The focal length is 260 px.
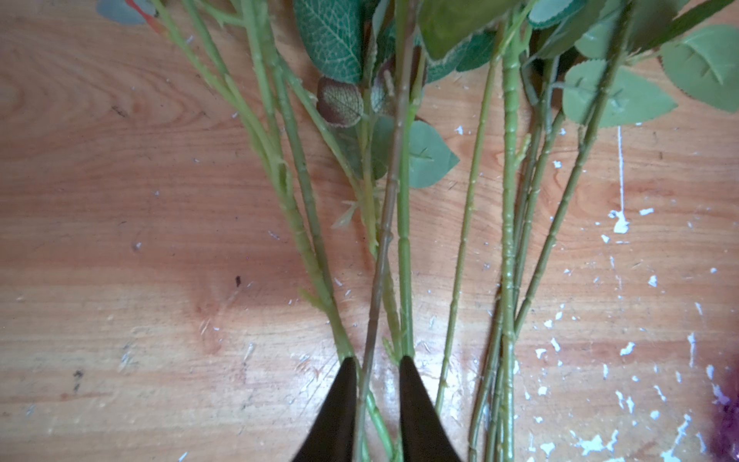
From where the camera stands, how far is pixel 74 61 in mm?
115

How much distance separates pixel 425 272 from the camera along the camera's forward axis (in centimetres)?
14.4

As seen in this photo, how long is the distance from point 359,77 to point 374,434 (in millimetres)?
169

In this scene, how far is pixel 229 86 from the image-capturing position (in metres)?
0.125

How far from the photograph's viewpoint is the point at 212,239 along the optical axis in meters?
0.127

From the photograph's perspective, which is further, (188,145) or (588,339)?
(588,339)

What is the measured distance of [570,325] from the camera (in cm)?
16.1

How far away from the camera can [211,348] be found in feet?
0.422

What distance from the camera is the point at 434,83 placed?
14.1 centimetres

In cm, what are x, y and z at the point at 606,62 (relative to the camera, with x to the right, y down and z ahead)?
(11.9, -7.7, 13.4)

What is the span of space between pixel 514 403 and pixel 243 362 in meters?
0.158

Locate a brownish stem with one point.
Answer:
(385,223)

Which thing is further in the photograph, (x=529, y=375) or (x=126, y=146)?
(x=529, y=375)

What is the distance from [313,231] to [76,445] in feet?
0.468

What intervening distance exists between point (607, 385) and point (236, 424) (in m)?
0.223

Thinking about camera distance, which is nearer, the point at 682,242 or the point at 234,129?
the point at 234,129

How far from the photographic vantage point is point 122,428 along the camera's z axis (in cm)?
12.4

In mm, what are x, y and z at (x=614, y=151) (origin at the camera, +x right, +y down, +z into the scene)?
(149, -41, 161)
